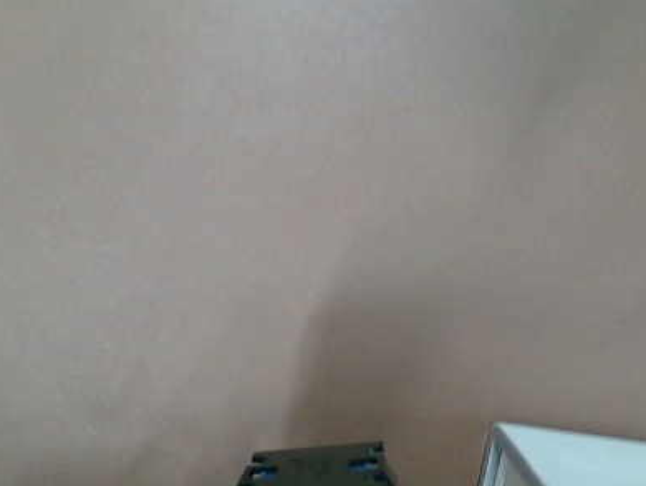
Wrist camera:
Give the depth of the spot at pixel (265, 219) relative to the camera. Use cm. 43 cm.
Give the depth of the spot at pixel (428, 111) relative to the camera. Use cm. 42 cm.
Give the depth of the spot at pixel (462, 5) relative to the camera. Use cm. 41 cm.
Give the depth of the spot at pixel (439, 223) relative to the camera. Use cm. 43 cm.
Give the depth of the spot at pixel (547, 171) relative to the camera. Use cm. 43 cm.
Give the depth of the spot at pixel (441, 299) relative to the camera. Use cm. 44 cm.
